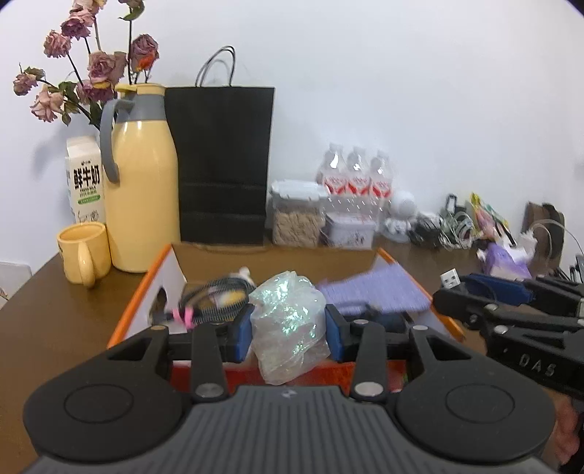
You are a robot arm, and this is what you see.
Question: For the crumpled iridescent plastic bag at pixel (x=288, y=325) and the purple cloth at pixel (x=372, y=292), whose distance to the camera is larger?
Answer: the purple cloth

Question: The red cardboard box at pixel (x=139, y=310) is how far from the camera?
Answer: 23.7 cm

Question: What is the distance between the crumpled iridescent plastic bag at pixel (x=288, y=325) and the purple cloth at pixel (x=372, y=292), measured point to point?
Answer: 20.8 cm

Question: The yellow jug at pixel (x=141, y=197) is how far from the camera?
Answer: 37.8 cm

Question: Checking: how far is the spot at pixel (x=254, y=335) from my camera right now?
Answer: 13.4 cm

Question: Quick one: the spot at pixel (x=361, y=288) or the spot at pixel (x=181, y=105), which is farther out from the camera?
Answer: the spot at pixel (x=181, y=105)

